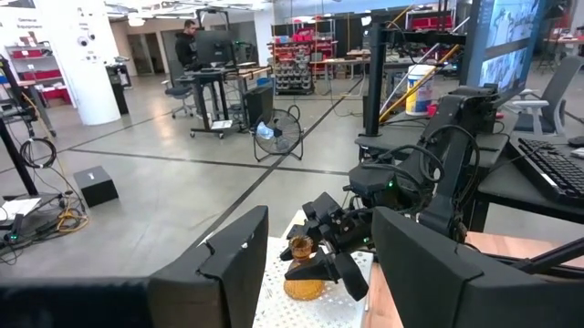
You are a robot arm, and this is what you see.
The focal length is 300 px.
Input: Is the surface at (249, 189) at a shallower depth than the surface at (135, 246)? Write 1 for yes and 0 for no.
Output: 0
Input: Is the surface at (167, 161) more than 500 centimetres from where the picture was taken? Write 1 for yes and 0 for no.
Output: 0
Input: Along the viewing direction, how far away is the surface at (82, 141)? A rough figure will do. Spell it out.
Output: four hundred fifty-nine centimetres
